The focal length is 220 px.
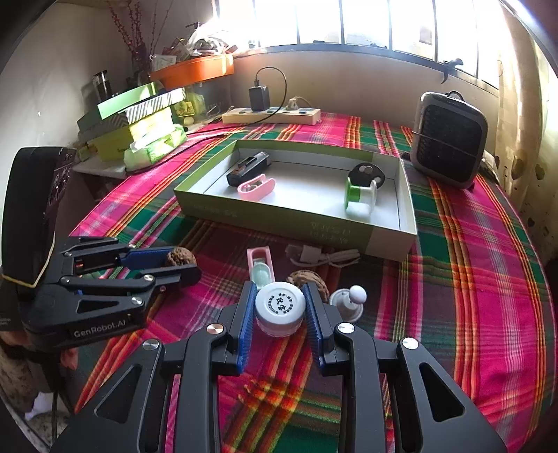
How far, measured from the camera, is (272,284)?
11.4 centimetres

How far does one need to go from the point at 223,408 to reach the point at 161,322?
84mm

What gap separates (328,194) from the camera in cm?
23.9

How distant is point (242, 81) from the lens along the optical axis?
1.942ft

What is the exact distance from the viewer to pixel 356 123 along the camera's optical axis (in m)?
0.45

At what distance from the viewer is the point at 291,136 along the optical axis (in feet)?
1.25

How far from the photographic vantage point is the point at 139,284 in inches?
4.40

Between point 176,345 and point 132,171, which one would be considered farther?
point 132,171

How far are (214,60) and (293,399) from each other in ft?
2.40

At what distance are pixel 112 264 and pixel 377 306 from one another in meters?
0.22

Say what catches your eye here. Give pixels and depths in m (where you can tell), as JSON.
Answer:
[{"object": "pink clip", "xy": [260, 266], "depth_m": 0.152}, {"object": "coiled white cable", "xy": [324, 257]}, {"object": "white bottle cap", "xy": [279, 308], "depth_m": 0.104}]

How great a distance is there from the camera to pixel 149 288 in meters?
0.12

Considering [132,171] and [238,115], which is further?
[238,115]

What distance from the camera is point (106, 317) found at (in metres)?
0.08

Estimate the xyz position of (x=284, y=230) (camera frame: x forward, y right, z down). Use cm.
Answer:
(19.0, 0.6, -0.3)

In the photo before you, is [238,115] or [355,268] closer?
[355,268]

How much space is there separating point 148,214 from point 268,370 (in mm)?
242

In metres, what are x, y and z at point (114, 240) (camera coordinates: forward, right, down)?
(0.155, -0.148, 0.006)
